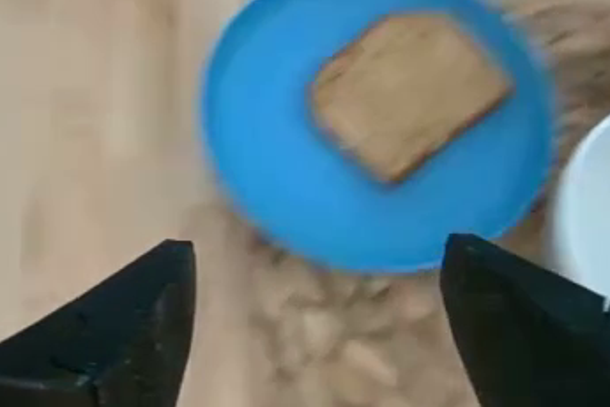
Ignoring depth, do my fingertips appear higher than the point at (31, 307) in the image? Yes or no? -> Yes.
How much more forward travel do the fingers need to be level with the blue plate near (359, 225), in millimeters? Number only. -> 185
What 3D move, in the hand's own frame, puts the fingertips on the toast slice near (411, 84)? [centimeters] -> 7.2 to the right, 2.5 down and 23.6 forward
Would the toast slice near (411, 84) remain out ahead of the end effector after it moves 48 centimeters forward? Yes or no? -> No.
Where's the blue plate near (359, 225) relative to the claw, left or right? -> right
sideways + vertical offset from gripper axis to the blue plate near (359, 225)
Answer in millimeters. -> 38 to the right and 92 down
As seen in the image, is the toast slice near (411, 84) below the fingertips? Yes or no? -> No.
